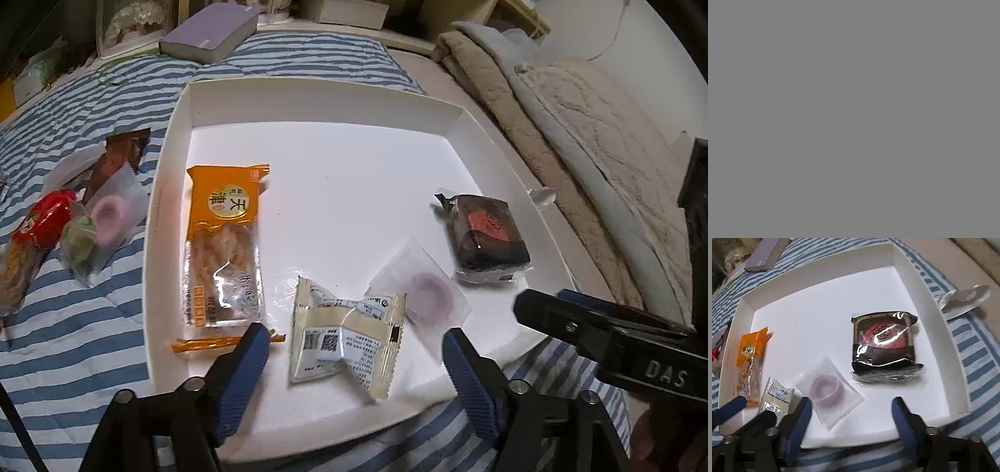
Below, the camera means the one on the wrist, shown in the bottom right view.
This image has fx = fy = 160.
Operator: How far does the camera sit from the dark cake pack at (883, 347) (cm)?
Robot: approximately 16.3 cm
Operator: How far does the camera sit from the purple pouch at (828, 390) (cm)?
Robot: approximately 18.3 cm
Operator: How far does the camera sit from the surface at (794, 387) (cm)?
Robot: approximately 19.9 cm
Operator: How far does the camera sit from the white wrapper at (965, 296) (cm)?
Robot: approximately 17.7 cm
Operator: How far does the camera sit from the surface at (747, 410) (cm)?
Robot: approximately 20.2 cm
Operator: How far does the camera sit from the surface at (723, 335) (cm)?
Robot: approximately 27.2 cm
